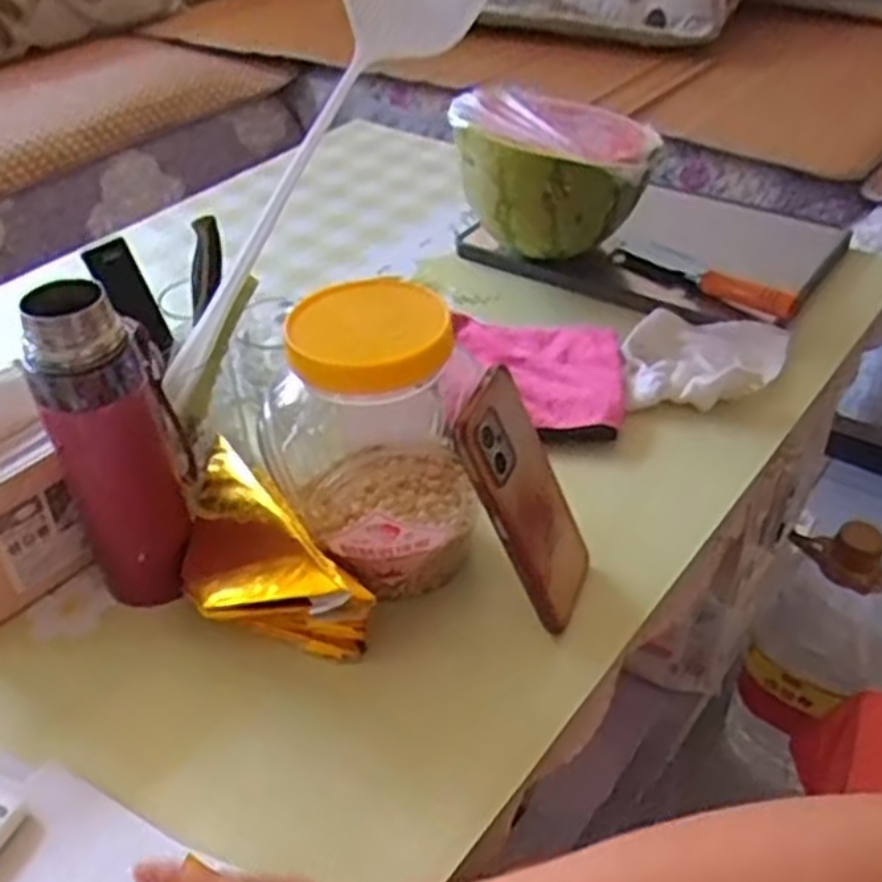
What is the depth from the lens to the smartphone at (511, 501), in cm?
56.7
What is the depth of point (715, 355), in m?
0.771
